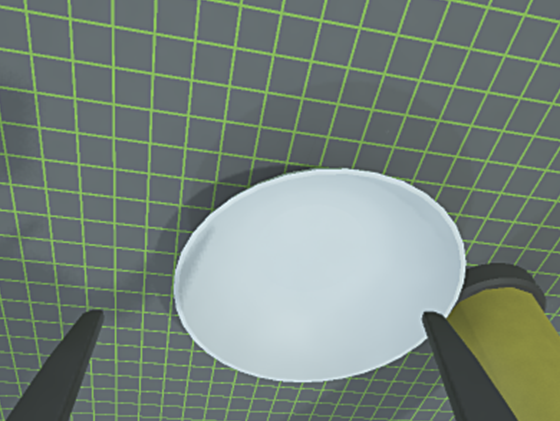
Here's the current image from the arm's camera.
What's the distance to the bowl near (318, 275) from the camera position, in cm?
Roughly 36.5 centimetres.
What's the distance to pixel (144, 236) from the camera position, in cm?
Roughly 33.8 centimetres.
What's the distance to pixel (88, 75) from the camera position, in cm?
Roughly 27.2 centimetres.
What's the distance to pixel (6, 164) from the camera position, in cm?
Roughly 29.9 centimetres.
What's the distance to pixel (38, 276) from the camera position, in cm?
Roughly 35.1 centimetres.
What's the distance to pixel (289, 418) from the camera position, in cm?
Roughly 48.2 centimetres.
